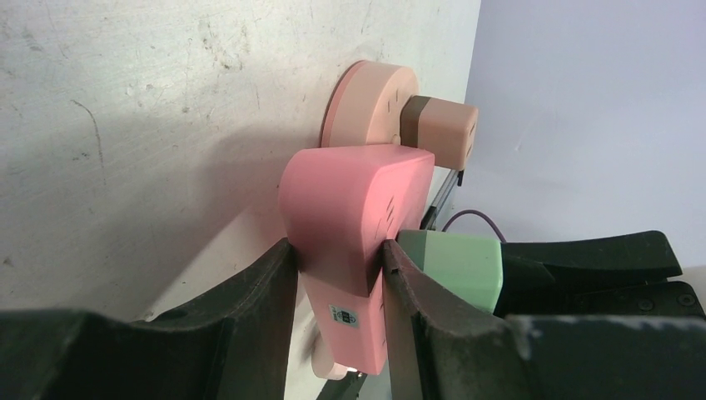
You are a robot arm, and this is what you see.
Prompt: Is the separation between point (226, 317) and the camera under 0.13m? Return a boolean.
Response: True

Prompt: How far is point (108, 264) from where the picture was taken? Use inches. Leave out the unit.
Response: 4.4

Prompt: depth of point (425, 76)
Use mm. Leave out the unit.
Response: 366

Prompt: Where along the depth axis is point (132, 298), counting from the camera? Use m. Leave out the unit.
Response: 0.124

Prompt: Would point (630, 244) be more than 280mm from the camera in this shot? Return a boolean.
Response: False

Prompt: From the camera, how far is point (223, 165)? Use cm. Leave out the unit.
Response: 14.6

